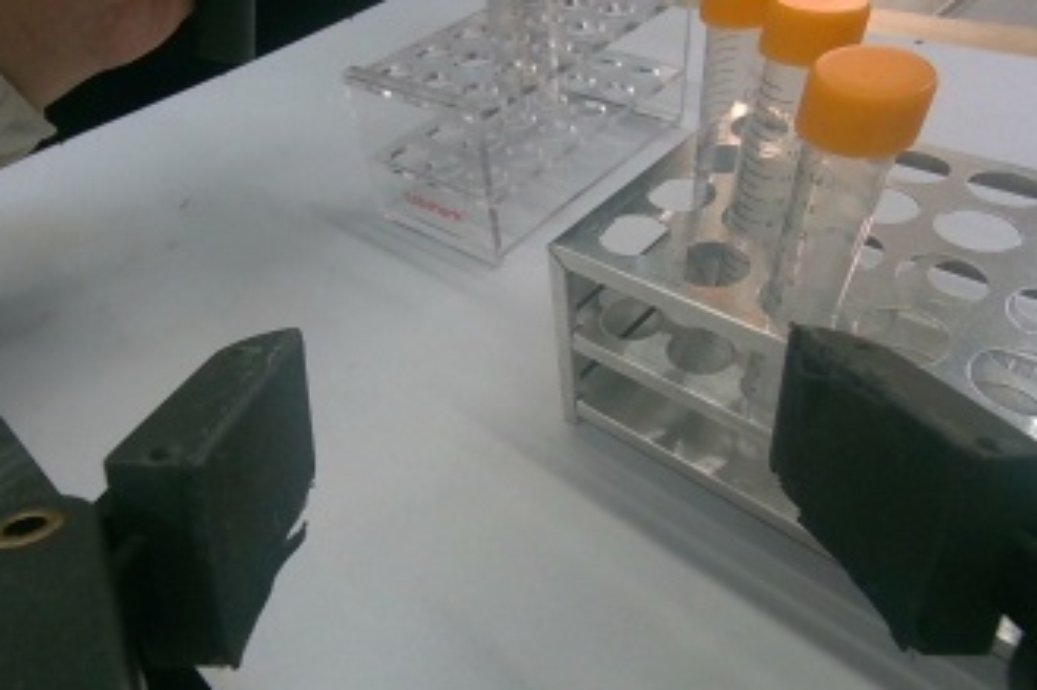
which nearer the perforated metal rack near <1007, 278> or the orange cap near <868, 96>: the orange cap
the orange cap near <868, 96> width, estimated: 20 millimetres
